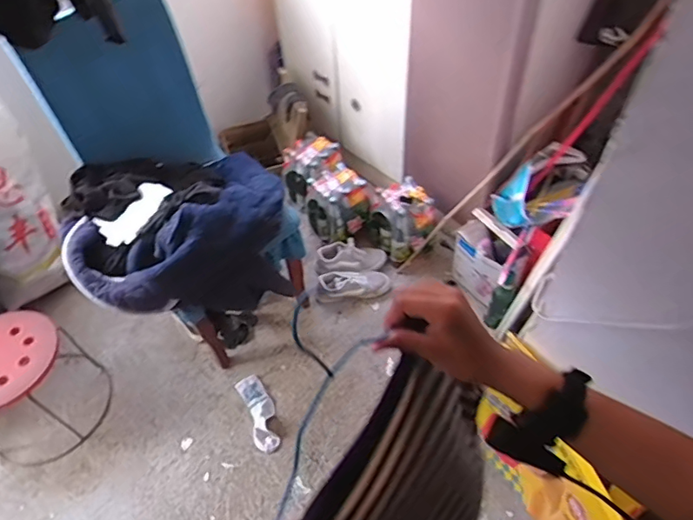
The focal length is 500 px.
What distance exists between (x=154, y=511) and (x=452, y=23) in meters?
1.602

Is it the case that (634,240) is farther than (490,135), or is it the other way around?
(490,135)

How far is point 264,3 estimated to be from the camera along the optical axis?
6.580 feet

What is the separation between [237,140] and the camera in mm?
2246

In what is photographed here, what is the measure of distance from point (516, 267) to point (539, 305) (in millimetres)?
491

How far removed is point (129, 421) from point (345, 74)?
1.420 meters

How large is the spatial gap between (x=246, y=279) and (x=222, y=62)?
1.226 m

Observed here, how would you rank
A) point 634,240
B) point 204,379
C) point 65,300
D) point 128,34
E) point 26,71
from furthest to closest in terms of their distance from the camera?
point 65,300 → point 204,379 → point 128,34 → point 26,71 → point 634,240

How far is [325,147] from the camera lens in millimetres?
1969

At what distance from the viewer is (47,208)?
1.751m

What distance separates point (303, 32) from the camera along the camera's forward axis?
1.941 metres

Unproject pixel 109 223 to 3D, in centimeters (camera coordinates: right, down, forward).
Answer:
(-61.1, -9.6, 130.4)

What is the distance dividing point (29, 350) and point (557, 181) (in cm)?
165.8

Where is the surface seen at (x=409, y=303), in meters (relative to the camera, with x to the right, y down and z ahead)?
(0.056, 0.038, 0.450)

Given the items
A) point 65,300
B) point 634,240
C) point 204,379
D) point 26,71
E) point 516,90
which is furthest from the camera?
point 65,300

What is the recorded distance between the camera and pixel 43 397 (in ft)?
5.138

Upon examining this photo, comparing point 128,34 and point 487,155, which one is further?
point 487,155

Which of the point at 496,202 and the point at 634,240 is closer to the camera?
the point at 634,240

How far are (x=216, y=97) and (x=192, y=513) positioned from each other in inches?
67.90

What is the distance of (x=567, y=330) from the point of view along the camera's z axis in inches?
43.34

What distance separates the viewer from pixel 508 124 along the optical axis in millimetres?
1556

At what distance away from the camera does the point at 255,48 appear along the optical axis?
2.162 meters

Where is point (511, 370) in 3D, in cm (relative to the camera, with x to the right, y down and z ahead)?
(14.9, 9.9, 45.4)
